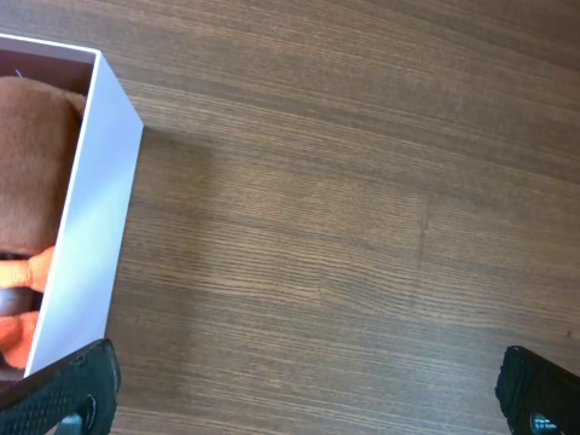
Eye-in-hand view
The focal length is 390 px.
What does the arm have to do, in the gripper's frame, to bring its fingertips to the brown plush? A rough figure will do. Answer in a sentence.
Along the gripper's own axes, the brown plush is offset from the fingertips by 16 cm to the left, 0 cm up and 11 cm forward.

